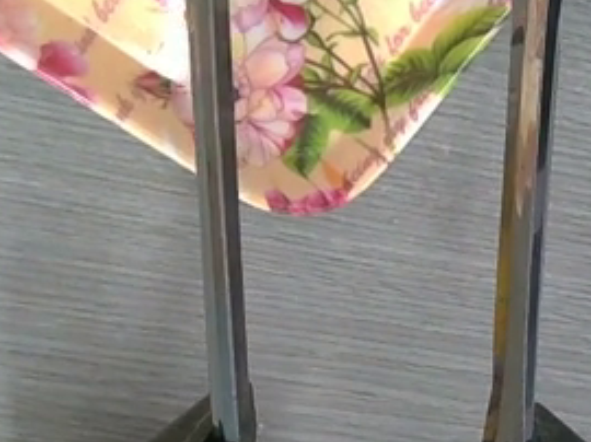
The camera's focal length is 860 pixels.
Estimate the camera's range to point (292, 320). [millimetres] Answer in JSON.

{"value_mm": 243}

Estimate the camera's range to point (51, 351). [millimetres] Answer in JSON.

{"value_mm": 246}

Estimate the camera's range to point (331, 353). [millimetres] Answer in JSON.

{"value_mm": 248}

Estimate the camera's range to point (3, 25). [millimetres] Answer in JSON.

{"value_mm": 195}

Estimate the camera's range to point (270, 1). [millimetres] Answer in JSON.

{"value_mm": 203}

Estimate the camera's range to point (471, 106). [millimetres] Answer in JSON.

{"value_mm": 217}

